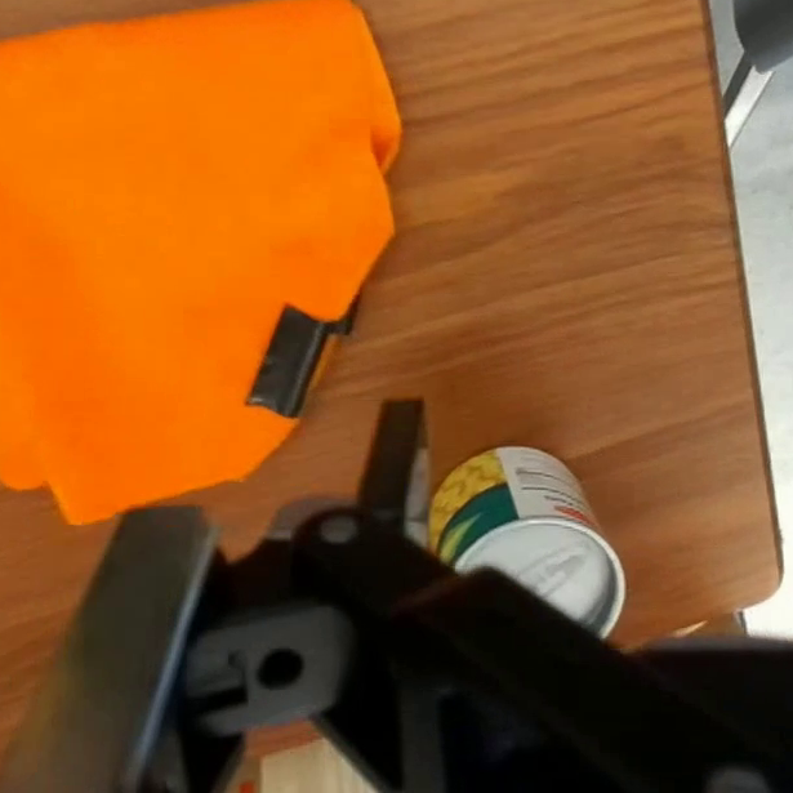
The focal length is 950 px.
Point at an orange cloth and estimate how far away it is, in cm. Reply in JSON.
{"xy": [136, 163], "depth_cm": 30.8}
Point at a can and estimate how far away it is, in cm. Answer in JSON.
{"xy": [508, 520], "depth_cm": 33.0}
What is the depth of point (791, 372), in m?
1.281
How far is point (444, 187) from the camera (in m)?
0.342
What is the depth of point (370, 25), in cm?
32.0
